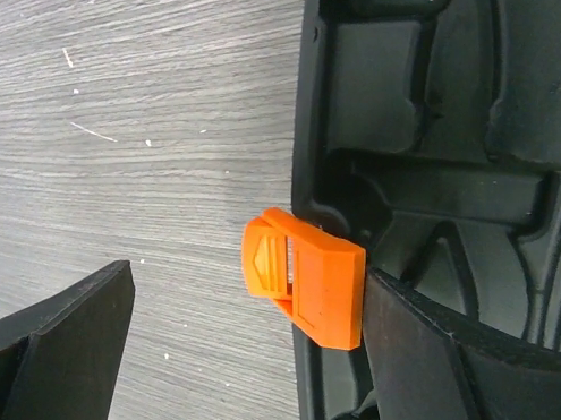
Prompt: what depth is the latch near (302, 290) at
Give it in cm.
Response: 14.0

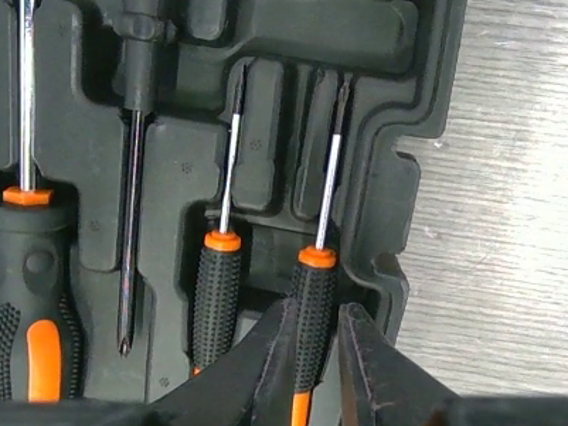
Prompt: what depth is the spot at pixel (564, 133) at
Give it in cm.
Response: 16.9

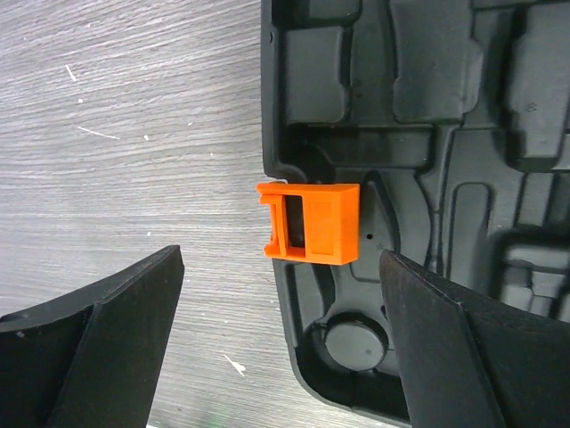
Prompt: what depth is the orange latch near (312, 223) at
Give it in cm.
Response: 15.4

